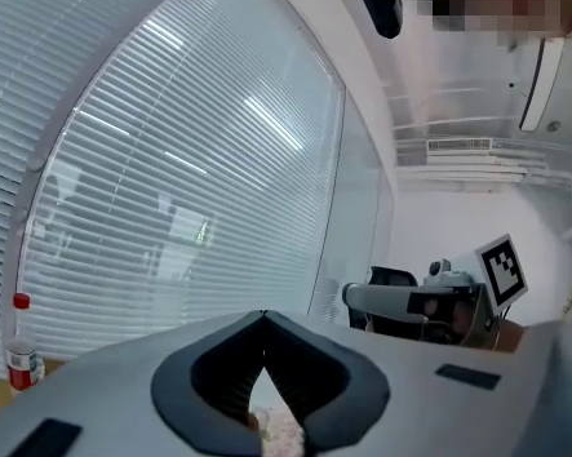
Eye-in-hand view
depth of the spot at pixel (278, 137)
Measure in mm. 686 mm
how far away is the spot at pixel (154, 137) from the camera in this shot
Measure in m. 0.361 m
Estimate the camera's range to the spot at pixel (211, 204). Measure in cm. 50.3 cm
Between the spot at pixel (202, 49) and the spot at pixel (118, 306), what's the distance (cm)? 71.5 cm
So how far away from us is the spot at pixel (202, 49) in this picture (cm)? 40.1 cm
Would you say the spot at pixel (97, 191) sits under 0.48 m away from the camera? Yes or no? yes
